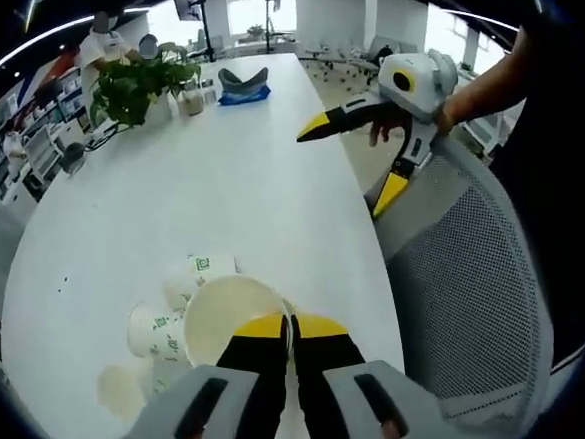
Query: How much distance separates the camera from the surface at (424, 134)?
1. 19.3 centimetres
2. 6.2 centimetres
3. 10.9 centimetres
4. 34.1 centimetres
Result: 1. 19.3 centimetres
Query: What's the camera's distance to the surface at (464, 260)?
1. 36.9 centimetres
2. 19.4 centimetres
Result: 2. 19.4 centimetres
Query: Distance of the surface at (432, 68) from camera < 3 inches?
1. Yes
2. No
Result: 2. No
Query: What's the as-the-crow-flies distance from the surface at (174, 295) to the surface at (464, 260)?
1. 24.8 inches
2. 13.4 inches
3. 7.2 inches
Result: 2. 13.4 inches
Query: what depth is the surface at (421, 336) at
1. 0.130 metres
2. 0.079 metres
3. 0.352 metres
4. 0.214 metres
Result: 4. 0.214 metres
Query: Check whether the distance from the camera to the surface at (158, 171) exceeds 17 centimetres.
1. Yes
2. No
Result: 1. Yes
